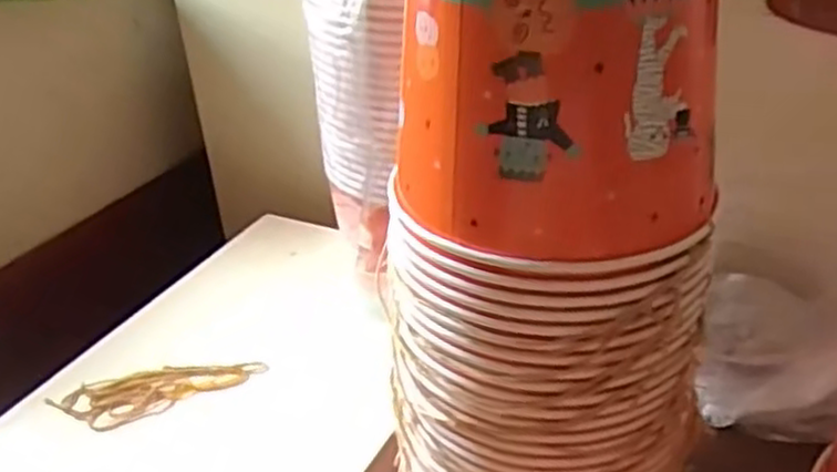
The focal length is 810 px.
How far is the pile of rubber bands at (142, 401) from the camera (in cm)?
64.1
